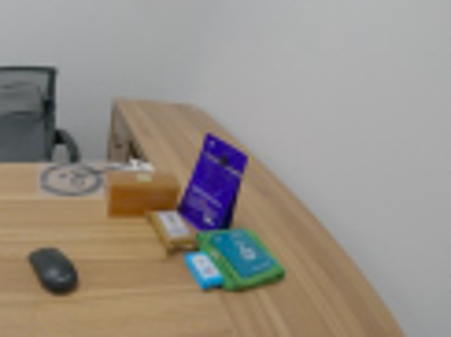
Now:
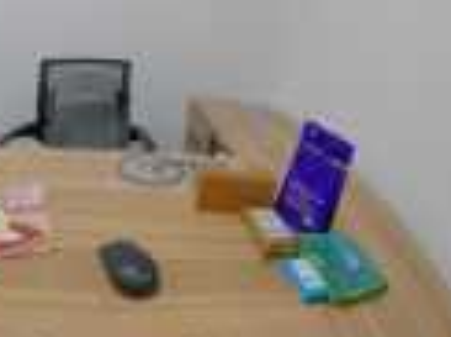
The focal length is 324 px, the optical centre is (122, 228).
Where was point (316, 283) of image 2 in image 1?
[212, 274]
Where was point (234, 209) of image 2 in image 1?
[142, 213]
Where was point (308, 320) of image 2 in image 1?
[205, 305]
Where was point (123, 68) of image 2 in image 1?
[49, 75]
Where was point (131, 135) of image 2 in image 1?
[56, 138]
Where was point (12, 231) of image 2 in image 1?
out of view
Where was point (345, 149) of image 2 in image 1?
[240, 159]
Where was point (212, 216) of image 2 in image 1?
[123, 220]
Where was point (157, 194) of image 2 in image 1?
[76, 203]
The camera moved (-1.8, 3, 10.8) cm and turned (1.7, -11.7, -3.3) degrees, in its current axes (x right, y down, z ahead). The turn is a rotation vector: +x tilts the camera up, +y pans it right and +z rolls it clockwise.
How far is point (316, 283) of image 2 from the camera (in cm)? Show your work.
Match in image 1: (212, 274)
Lens distortion: too large to triangulate
Estimated depth ≈ 40.8 cm
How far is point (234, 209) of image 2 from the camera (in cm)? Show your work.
Match in image 1: (142, 213)
Lens distortion: too large to triangulate
Estimated depth ≈ 57.9 cm
